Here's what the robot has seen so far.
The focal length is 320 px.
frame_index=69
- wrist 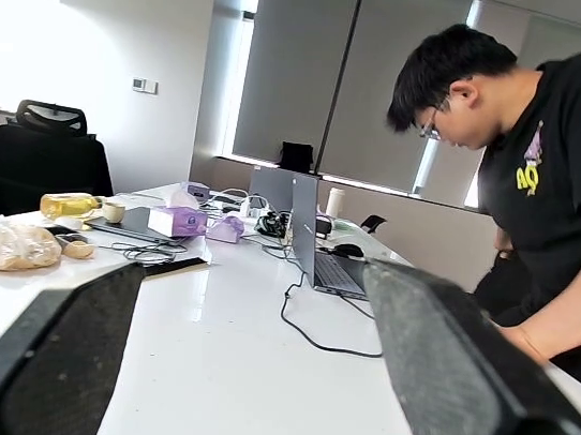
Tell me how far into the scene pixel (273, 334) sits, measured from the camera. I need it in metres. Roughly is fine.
0.47
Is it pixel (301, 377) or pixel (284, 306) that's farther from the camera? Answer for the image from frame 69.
pixel (284, 306)
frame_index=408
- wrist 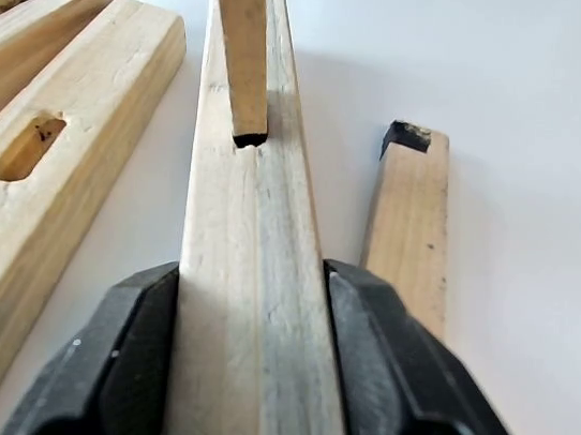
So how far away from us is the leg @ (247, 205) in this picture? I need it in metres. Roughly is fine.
0.10
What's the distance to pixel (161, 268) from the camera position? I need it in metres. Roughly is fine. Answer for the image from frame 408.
0.08
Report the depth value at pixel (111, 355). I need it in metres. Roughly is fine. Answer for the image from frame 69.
0.08
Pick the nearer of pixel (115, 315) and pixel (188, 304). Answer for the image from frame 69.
pixel (115, 315)
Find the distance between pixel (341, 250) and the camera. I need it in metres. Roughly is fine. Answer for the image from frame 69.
1.07
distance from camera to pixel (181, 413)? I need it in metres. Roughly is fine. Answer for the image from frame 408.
0.06
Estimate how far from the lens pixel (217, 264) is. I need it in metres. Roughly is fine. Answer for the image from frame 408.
0.09
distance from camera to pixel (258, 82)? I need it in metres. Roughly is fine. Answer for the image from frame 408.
0.10
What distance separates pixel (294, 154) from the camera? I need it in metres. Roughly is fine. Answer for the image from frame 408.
0.11
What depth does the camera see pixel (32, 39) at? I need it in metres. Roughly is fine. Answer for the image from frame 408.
0.13
